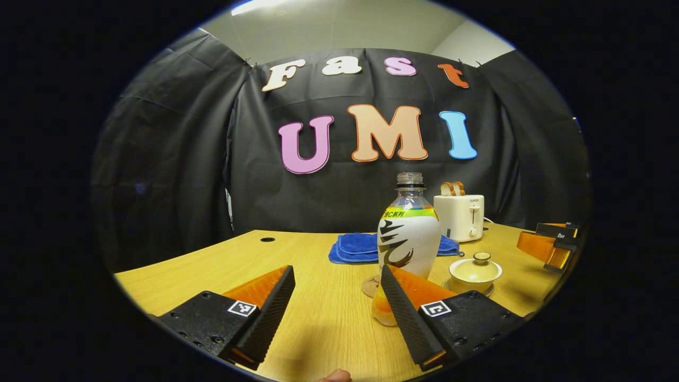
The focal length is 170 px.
[request] The spot at 402,103 — depth?
[reply] 64.7 centimeters or so.
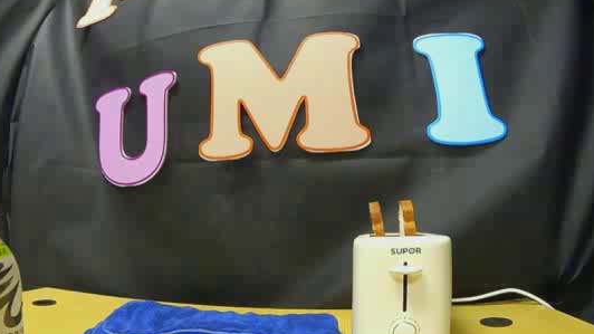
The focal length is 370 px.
[request] The spot at 460,39 — depth?
[reply] 75.9 centimeters or so.
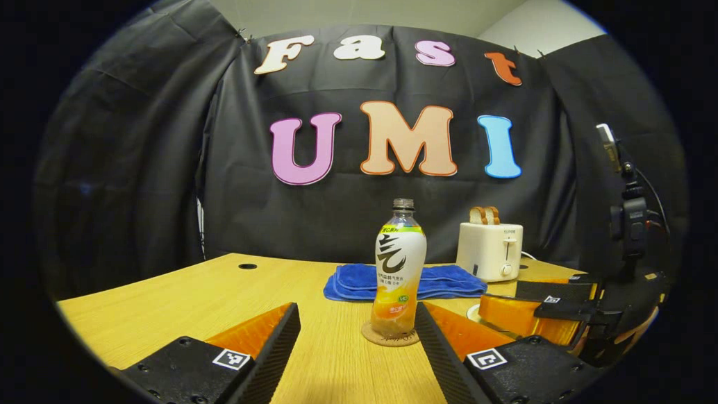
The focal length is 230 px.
[request] The spot at 173,182 — depth?
[reply] 54.1 centimeters or so.
